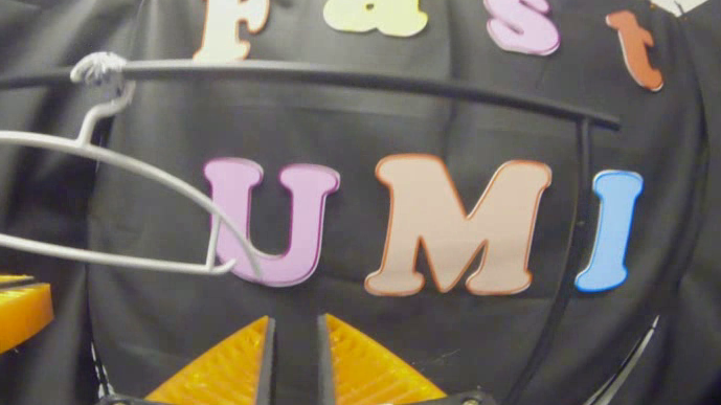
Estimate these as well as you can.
**Question:** Find the depth of the rail at (355, 76).
A. 0.25 m B. 0.03 m C. 0.12 m D. 0.06 m
**Answer:** A.

**Question:** Tell me how far into the scene the spot at pixel (51, 65) sits, measured from the camera.
A. 0.14 m B. 0.26 m C. 0.49 m
**Answer:** C.

**Question:** Depth to the spot at pixel (370, 40), please.
A. 0.33 m B. 0.65 m
**Answer:** B.

**Question:** What's the range from the camera to the spot at pixel (120, 47)?
A. 0.68 m B. 1.30 m
**Answer:** A.

**Question:** Checking: how far is the spot at pixel (134, 71) from my camera right now?
A. 0.36 m B. 0.21 m
**Answer:** B.

